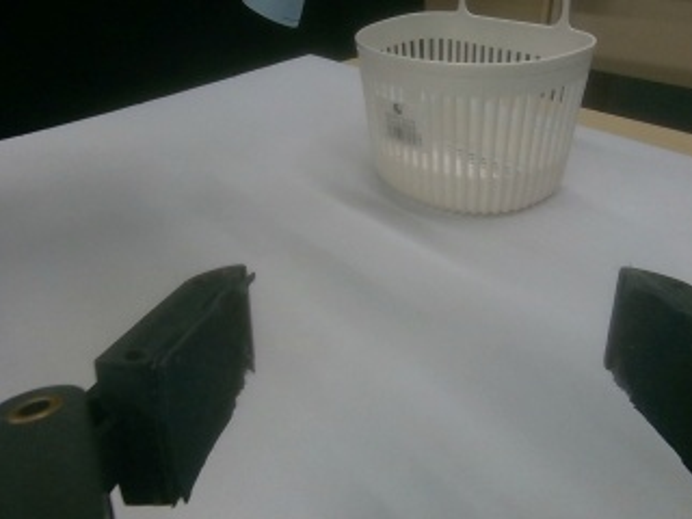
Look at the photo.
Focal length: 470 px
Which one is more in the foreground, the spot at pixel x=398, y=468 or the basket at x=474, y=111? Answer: The closer one is the spot at pixel x=398, y=468.
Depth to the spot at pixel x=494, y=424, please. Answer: I'd estimate 19.6 cm.
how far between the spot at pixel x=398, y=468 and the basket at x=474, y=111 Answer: About 20.8 cm, straight-line.
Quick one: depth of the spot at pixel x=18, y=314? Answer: About 28.9 cm from the camera.
